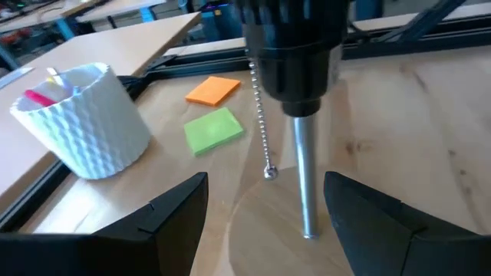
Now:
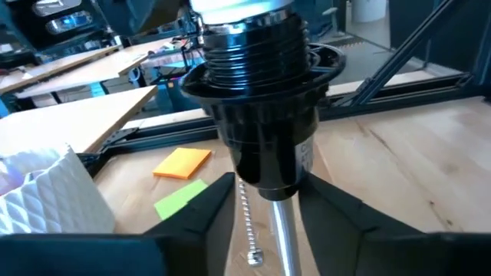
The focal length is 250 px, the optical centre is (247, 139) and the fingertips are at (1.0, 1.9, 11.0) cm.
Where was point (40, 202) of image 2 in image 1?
[77, 116]
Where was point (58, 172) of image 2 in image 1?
[99, 88]
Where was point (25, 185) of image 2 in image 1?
[74, 96]
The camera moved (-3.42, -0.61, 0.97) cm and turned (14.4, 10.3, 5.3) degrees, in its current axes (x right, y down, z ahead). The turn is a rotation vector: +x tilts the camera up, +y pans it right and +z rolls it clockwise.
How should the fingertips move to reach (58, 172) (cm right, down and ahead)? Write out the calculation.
Same point in image 1: (99, 88)
Lens distortion: small
With the camera's turn undone = (99, 88) rotated by (-14.4, -10.3, -5.3) degrees = (31, 167)
Disparity in x = 31 − 58 = -27 px
Pixels from centre = 31 − 247 = -216 px
Depth = (focal length × move right − pixels from centre × move ahead) ÷ disparity = (250 × (-3.42) − (-216) × 0.97) ÷ (-27) = (-855 − (-209.52)) ÷ (-27) = -645.48 ÷ (-27) = 23.9 cm
Right of the camera ≈ -18.3 cm
Down from the camera ≈ 3.2 cm
From the fingertips = (right, down, depth) − fingertips = (-18.3, 3.2, 23.9) − (1.0, 1.9, 11.0) = (-19.3, 1.3, 12.9) cm
Between the fingers? no
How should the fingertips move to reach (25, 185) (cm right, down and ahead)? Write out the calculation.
Same point in image 1: (74, 96)
Lens distortion: small
With the camera's turn undone = (74, 96) rotated by (-14.4, -10.3, -5.3) degrees = (-3, 179)
Disparity in x = -3 − 25 = -28 px
Pixels from centre = -3 − 247 = -250 px
Depth = (focal length × move right − pixels from centre × move ahead) ÷ disparity = (250 × (-3.42) − (-250) × 0.97) ÷ (-28) = (-855 − (-242.5)) ÷ (-28) = -612.5 ÷ (-28) = 21.9 cm
Right of the camera ≈ -19.7 cm
Down from the camera ≈ 4.0 cm
From the fingertips = (right, down, depth) − fingertips = (-19.7, 4.0, 21.9) − (1.0, 1.9, 11.0) = (-20.7, 2.1, 10.9) cm
Between the fingers? no
